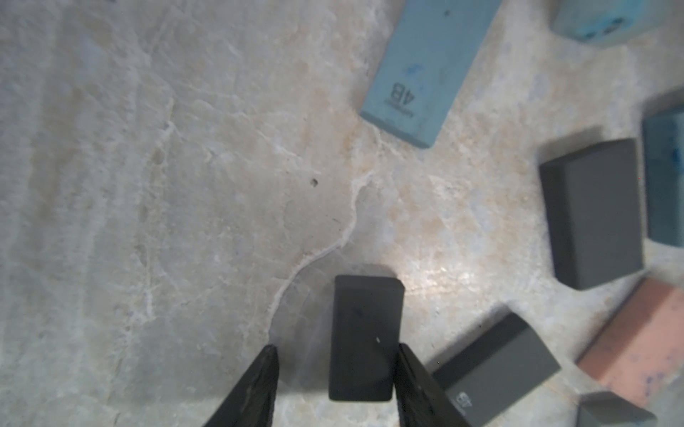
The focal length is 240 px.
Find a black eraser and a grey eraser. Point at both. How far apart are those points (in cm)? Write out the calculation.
Black eraser: at (364, 340), depth ≈ 8.5 cm
Grey eraser: at (496, 369), depth ≈ 9.0 cm
Gap across the image ≈ 5.2 cm
Depth gap = 9.0 - 8.5 = 0.5 cm
Distance = sqrt(gap across the image^2 + depth gap^2) = sqrt(5.2^2 + 0.5^2) = 5.2 cm
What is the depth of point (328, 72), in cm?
7.7
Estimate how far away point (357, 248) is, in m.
0.09
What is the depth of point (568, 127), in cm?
8.2
